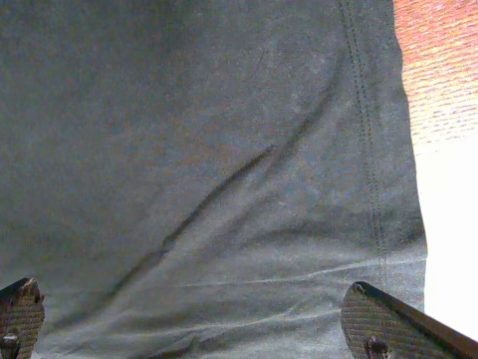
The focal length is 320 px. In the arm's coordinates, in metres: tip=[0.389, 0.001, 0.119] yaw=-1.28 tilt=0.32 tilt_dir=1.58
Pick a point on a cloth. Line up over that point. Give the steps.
Cloth: at (145, 151)
Going straight down, the gripper lands at: (252, 169)
Error right in the picture ≈ -0.075 m
Error up in the picture ≈ 0.006 m
Picture right, in the arm's axes = (cos(yaw), sin(yaw)) = (cos(-1.28), sin(-1.28)) = (0.287, -0.958)
Picture up, in the arm's axes = (-sin(yaw), cos(yaw)) = (0.958, 0.287)
Move = error right · picture right + error up · picture up = -0.075 · (0.287, -0.958) + 0.006 · (0.958, 0.287) = (-0.016, 0.074) m
Target = tip + move = (0.389, 0.001) + (-0.016, 0.074) = (0.373, 0.075) m
Distance to move = √((-0.016)² + 0.074²) = 0.076 m
Lined up to begin with (within 0.02 m)? 0.076 ≥ 0.02, so no
